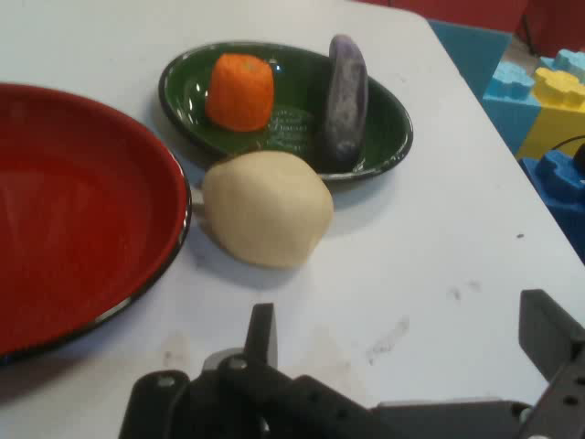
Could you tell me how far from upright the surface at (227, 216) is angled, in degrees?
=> around 12°
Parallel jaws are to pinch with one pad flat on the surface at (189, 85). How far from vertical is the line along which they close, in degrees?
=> around 45°
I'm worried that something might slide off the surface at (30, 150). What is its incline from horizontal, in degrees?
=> around 27°
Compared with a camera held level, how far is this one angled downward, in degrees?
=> around 40°
